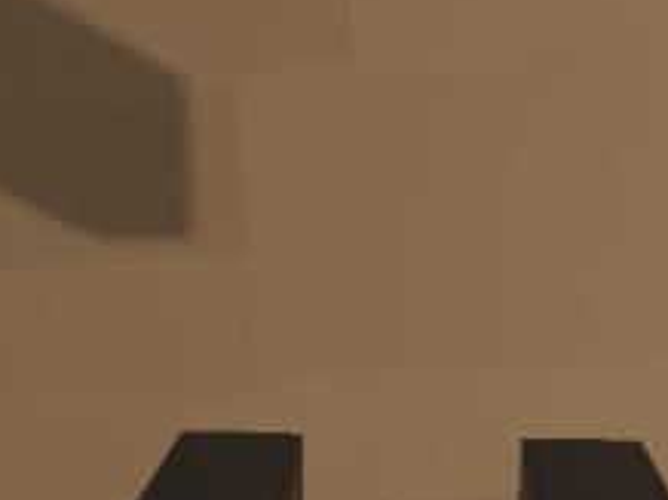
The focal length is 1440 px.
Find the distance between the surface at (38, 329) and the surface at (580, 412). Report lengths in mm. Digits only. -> 53
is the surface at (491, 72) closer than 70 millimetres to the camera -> No
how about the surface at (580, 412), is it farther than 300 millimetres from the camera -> No
